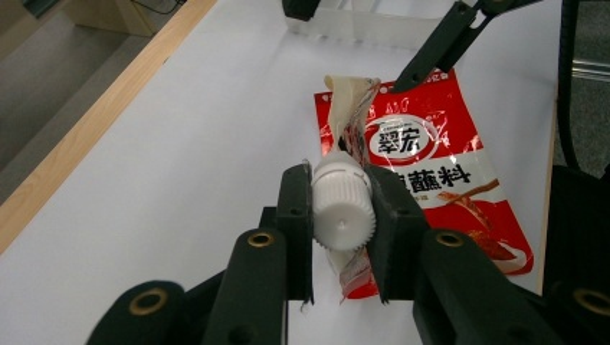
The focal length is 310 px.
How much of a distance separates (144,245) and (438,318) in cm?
32.0

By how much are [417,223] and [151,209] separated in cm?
32.9

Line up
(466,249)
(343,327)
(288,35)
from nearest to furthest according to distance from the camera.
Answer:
(466,249) → (343,327) → (288,35)

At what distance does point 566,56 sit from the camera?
0.295 meters

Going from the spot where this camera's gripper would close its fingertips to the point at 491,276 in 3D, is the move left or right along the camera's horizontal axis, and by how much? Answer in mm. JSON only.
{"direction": "right", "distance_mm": 24}

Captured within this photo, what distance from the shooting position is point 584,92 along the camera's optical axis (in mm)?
1029

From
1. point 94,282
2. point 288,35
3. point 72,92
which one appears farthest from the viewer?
point 72,92

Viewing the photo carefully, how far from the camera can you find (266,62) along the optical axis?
42.3 centimetres

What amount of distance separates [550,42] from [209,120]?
0.415 meters

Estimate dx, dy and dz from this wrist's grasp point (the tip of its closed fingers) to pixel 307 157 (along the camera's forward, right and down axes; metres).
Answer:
(0.225, -0.008, -0.022)

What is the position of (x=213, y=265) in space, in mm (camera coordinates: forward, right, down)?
(295, -86, 89)

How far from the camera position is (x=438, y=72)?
0.342 m

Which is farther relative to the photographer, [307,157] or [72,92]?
[72,92]

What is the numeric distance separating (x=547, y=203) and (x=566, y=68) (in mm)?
142

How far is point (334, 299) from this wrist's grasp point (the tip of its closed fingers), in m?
0.182

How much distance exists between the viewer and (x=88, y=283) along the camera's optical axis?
12.03 inches

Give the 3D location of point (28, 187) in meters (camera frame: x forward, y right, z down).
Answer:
(0.407, -0.364, 0.021)

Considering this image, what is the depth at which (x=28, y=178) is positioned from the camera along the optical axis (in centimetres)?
41.5

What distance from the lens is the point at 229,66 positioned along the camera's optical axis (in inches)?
16.96

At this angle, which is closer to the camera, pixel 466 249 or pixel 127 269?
pixel 466 249

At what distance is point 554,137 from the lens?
0.992 ft

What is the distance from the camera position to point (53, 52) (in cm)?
163.9

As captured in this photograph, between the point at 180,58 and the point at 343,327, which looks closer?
the point at 343,327

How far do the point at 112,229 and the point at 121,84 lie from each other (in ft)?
0.860

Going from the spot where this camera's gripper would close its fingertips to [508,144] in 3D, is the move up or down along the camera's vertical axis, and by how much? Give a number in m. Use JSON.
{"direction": "up", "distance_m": 0.034}

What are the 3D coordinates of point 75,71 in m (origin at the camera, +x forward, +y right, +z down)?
(1.530, -1.133, -0.499)
